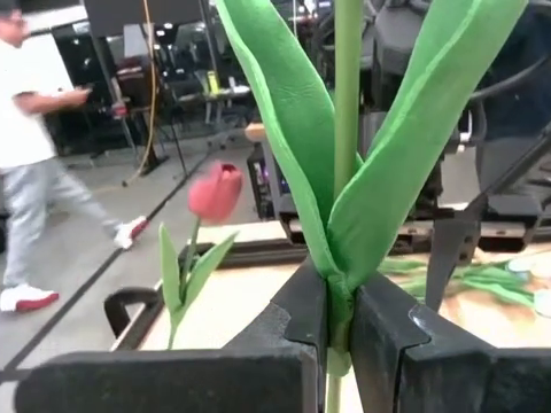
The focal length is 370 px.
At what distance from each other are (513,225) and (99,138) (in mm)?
5378

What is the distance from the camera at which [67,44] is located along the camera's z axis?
462.4 centimetres

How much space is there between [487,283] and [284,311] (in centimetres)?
55.9

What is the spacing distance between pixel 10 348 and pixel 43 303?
0.363 metres

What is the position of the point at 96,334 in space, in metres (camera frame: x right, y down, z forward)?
(-0.936, 0.675, 2.010)

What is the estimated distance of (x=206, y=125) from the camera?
4692 mm

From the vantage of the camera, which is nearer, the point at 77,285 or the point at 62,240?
the point at 77,285

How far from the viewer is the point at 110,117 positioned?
191.60 inches

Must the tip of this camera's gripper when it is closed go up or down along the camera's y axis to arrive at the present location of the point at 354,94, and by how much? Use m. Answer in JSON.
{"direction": "up", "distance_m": 0.045}

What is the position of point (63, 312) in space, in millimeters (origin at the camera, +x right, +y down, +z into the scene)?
(-1243, 627, 2261)

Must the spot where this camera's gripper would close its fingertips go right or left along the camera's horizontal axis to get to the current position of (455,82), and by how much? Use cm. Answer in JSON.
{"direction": "right", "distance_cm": 2.1}

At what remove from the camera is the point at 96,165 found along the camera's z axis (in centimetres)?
511.8

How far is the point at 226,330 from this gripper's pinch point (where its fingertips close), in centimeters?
50.9

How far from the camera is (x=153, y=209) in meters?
3.416

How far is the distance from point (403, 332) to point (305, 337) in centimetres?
1.7

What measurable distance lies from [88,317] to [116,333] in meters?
1.751

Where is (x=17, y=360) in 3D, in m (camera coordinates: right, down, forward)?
(-1.287, 0.775, 1.932)

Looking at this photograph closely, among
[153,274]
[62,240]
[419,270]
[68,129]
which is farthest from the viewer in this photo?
[68,129]

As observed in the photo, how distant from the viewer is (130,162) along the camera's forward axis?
495.8cm

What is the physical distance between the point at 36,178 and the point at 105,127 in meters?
2.952

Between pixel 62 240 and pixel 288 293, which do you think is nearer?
pixel 288 293

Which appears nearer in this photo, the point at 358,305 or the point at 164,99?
the point at 358,305

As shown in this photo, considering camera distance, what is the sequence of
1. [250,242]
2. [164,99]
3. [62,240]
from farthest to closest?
[164,99]
[62,240]
[250,242]

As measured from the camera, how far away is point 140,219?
3.165 metres

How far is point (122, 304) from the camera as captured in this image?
26.00 inches

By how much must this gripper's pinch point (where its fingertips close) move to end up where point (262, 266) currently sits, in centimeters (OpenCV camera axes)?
(-4.2, 9.7, 61.6)

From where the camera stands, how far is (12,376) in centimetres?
182.7
